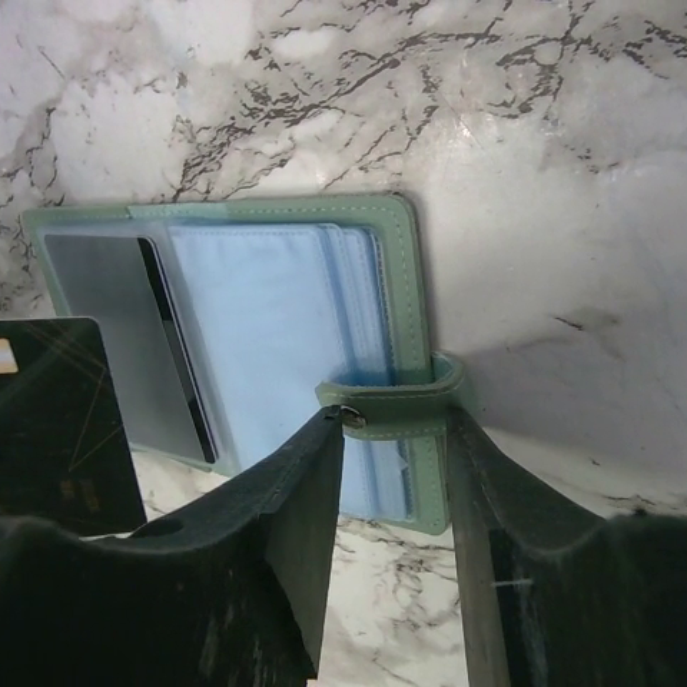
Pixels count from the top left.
**Distance between end-effector fingertips and the sage green card holder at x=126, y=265?**
108 millimeters

**Please estimate the fingertips' distance from the black card.**
114 millimeters

